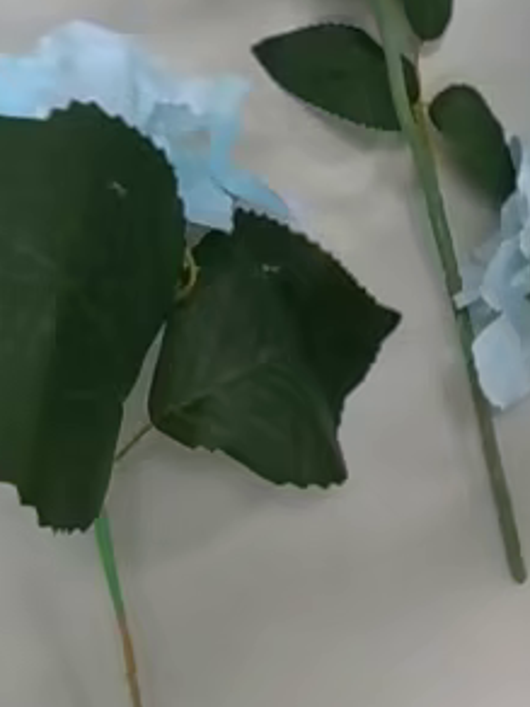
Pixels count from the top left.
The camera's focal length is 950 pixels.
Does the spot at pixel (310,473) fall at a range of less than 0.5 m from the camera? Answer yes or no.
yes
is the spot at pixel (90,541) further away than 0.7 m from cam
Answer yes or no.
no
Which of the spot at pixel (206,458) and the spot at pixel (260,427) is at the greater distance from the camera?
The spot at pixel (206,458) sits farther back.
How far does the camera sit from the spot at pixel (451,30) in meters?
Estimated at 0.331 m.
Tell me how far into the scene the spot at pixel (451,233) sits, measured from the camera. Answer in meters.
That's 0.339 m.
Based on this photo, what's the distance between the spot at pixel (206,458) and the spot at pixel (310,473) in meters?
About 0.047 m, straight-line.
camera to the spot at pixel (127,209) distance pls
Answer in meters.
I'd estimate 0.209 m.
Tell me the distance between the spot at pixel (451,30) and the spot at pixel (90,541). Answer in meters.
Best guess: 0.213 m.
